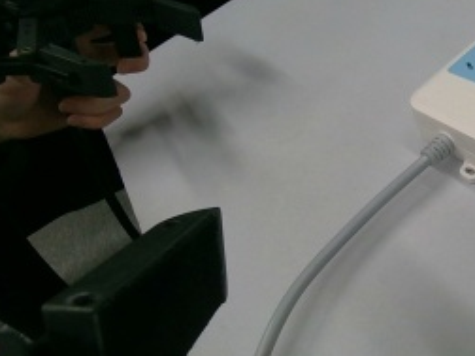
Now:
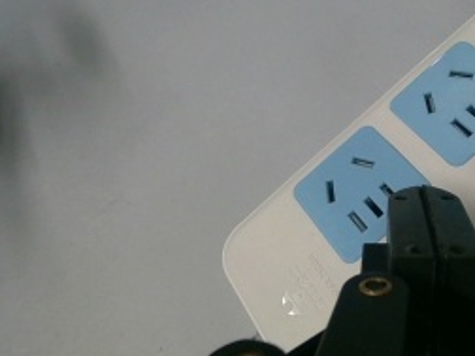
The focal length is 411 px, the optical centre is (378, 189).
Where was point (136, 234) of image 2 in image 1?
[323, 142]
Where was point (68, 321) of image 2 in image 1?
[282, 191]
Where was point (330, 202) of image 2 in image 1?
[471, 69]
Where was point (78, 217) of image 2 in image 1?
[275, 145]
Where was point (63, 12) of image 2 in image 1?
[233, 58]
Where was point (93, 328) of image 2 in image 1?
[302, 190]
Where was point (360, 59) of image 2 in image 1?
[457, 41]
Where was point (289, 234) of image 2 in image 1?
[450, 85]
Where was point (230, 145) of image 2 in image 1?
[380, 91]
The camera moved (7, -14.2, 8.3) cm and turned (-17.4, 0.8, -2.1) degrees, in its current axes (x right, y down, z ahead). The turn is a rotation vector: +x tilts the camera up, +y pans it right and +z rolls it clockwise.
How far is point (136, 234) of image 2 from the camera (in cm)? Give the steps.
Match in image 1: (323, 142)
Lens distortion: small
With the camera's turn undone = (323, 142) rotated by (17.4, -0.8, 2.1) degrees = (316, 4)
Disparity in y = 4 - 234 = -230 px
Pixels from centre = 4 - 189 = -185 px
Depth = (focal length * move down - pixels from centre * move ahead) / disparity = (411 * (-14.2) - (-185) * 8.3) / (-230) = (-5836.2 - (-1535.5)) / (-230) = -4300.7 / (-230) = 18.7 cm
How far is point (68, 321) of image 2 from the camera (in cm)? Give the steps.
Match in image 1: (282, 191)
Lens distortion: small
With the camera's turn undone = (282, 191) rotated by (17.4, -0.8, 2.1) degrees = (274, 58)
Disparity in y = 58 - 321 = -263 px
Pixels from centre = 58 - 189 = -131 px
Depth = (focal length * move down - pixels from centre * move ahead) / disparity = (411 * (-14.2) - (-131) * 8.3) / (-263) = (-5836.2 - (-1087.3)) / (-263) = -4748.9 / (-263) = 18.1 cm
